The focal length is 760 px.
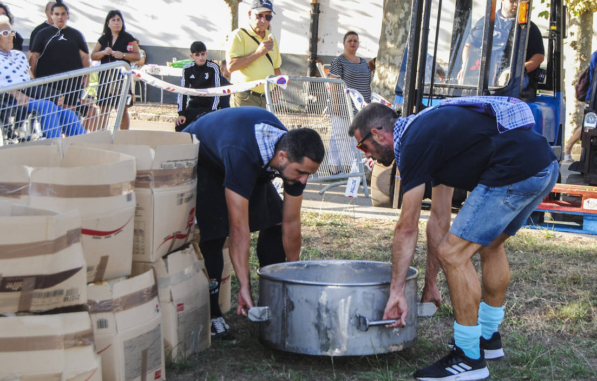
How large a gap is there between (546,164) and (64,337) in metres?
2.27

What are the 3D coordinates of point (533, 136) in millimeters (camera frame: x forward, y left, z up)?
(3602, -1109, 255)

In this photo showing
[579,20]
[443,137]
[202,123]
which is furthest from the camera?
[579,20]

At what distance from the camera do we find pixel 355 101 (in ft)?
28.0

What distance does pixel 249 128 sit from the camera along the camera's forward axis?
12.7 feet

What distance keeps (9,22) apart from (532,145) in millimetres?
4651

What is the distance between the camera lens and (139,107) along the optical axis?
723 inches

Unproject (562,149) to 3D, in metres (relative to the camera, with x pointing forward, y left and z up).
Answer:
(8.49, -2.93, 0.45)

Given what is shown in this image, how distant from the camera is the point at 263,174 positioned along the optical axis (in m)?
4.06

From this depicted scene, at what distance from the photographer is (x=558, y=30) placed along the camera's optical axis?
28.2 ft

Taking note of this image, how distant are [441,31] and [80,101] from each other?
13.0 feet

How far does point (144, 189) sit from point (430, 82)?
16.4ft

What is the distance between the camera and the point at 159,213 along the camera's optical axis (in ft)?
11.6

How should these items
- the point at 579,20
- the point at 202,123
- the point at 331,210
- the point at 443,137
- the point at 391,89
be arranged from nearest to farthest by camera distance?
the point at 443,137 < the point at 202,123 < the point at 331,210 < the point at 391,89 < the point at 579,20

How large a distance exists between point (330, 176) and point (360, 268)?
4.10 meters

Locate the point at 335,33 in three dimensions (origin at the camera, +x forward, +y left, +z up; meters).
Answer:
(20.80, -1.00, 4.27)

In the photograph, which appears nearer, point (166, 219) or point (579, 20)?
point (166, 219)

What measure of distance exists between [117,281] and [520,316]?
8.83 ft

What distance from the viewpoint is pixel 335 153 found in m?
8.50

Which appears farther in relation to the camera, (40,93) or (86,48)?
(86,48)

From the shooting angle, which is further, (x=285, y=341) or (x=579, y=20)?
(x=579, y=20)

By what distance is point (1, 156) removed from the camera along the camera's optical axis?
322cm

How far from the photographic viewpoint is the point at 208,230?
13.8ft
